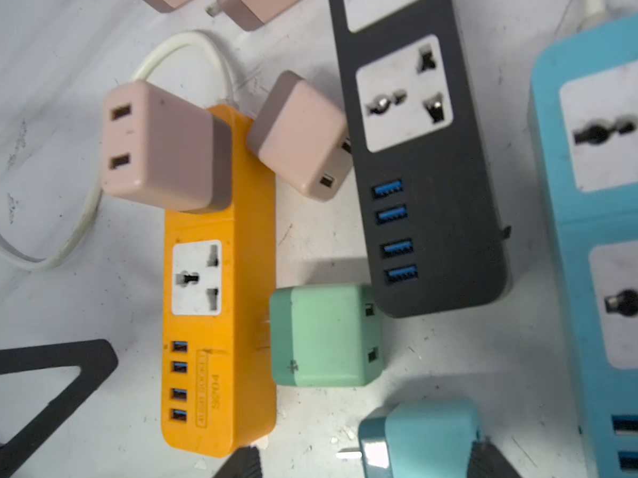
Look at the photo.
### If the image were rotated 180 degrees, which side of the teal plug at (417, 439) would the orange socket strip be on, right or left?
right

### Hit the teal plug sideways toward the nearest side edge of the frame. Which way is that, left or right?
right

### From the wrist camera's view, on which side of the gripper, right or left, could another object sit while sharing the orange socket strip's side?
left

